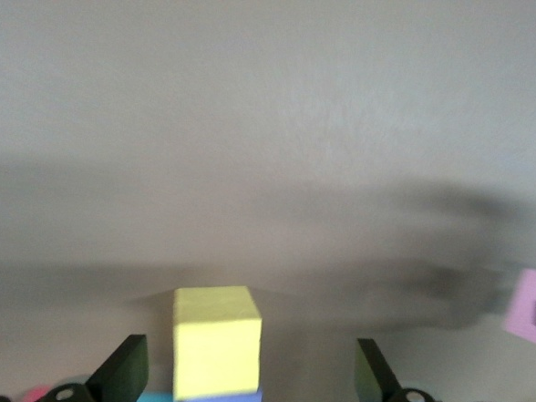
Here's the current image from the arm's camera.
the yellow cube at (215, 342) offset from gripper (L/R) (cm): left by 3
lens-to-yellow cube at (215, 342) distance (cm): 24
